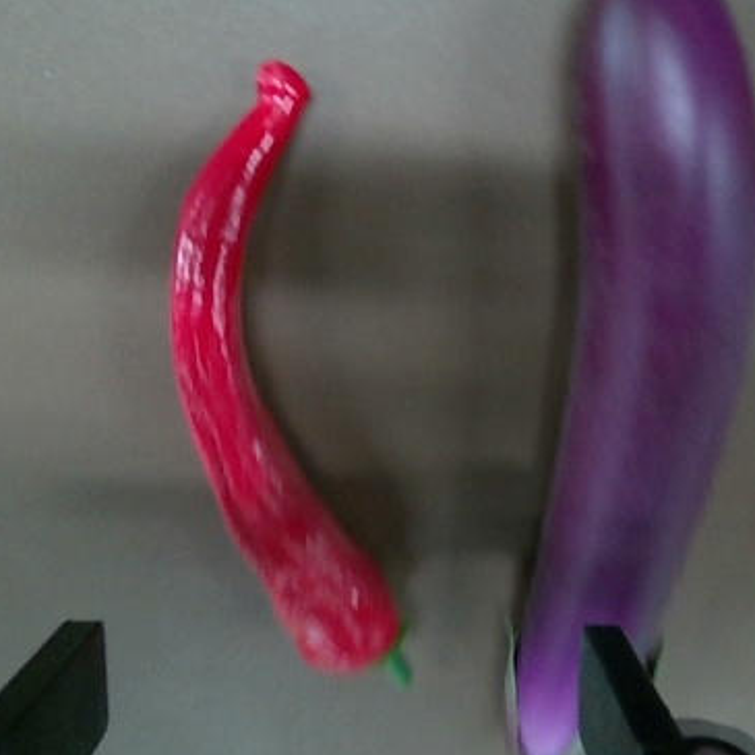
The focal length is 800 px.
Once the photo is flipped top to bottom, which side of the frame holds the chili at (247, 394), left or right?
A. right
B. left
B. left
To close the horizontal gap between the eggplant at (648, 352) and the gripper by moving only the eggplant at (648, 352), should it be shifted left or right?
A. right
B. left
B. left
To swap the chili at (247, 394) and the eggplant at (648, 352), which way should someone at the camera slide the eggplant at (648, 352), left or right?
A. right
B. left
B. left
